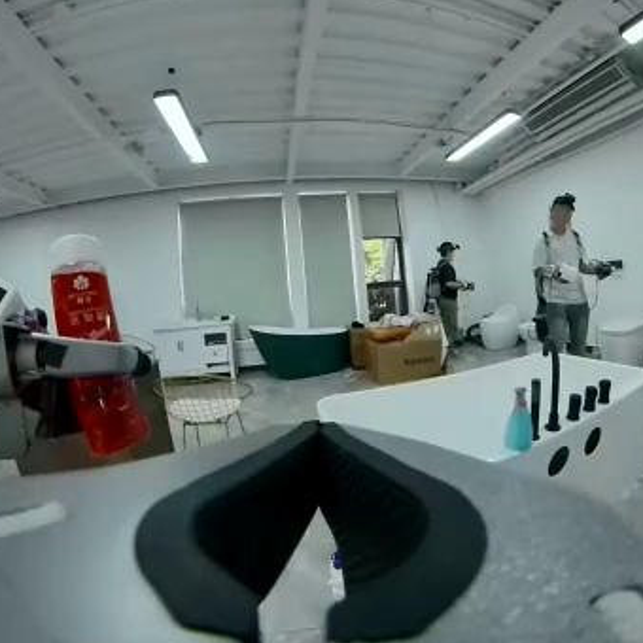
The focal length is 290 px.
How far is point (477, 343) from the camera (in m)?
4.119
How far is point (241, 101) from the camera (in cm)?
226.7
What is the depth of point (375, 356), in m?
2.987
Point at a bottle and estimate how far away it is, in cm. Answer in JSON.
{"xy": [112, 417], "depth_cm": 19.9}
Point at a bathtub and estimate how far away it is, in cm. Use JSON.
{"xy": [295, 354], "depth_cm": 333.2}
